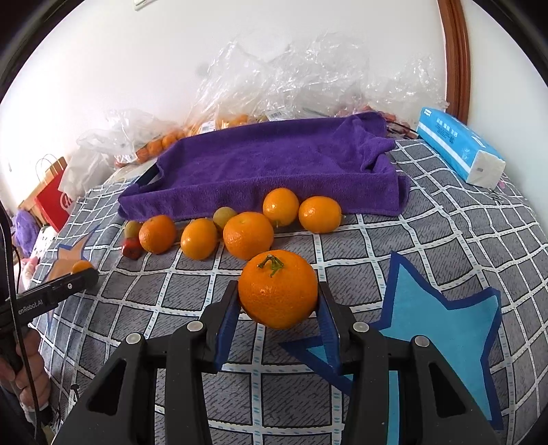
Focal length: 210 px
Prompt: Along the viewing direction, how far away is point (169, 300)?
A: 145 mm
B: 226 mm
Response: A

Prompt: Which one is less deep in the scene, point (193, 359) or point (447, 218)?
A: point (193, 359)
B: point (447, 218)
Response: A

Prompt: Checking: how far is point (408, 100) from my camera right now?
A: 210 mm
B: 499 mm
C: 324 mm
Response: C

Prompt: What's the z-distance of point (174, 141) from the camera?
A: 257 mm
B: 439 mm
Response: B

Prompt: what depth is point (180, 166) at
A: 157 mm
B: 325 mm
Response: B

